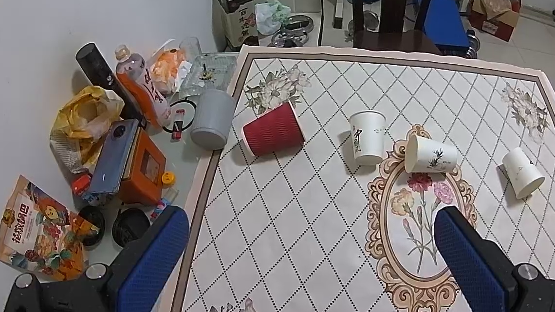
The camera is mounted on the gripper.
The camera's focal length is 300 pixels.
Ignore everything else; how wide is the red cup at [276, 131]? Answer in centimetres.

It measures about 7.6 centimetres.

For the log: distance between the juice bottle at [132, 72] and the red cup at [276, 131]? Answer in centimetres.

Straight line: 32.4 centimetres.

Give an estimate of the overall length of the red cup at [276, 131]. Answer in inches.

4.2 inches.

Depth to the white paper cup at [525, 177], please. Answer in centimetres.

47.0 centimetres or so.

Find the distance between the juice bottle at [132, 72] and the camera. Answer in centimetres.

Approximately 53.2 centimetres.

